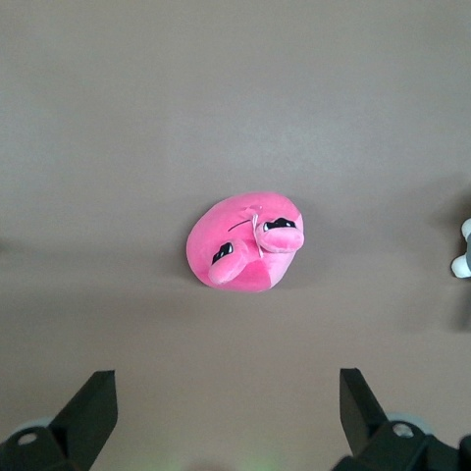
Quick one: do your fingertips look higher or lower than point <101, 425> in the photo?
In the photo, the fingertips appear higher than point <101, 425>.
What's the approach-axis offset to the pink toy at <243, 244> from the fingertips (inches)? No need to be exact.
Close to 13 in.
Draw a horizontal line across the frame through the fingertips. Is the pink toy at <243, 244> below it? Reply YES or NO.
NO.
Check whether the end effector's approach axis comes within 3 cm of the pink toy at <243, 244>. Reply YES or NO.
YES
